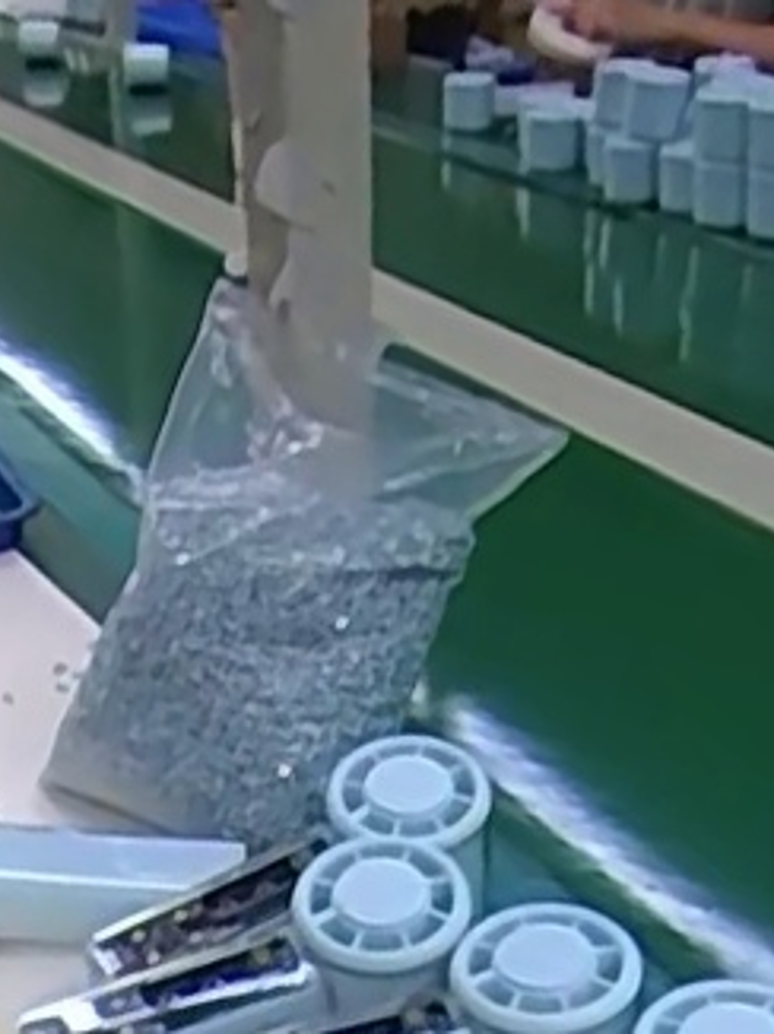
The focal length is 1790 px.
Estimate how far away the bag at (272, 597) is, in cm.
70.0
